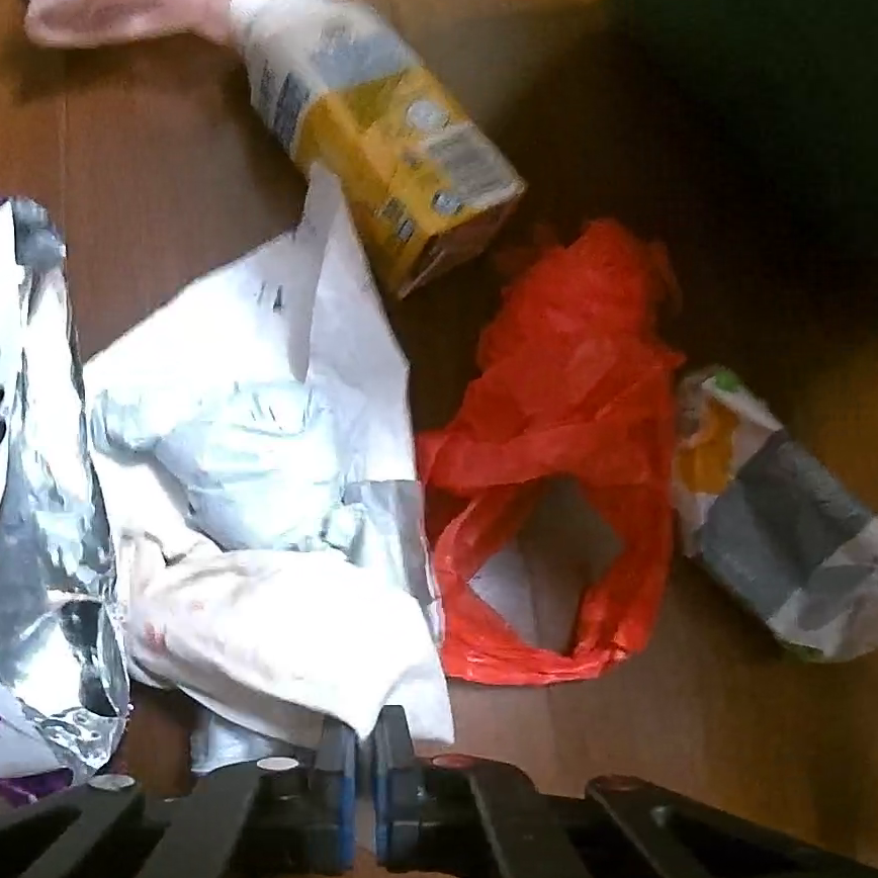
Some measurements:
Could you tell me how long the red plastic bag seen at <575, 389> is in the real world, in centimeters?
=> Around 13.7 centimeters
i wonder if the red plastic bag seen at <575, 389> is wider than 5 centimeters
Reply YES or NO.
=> YES
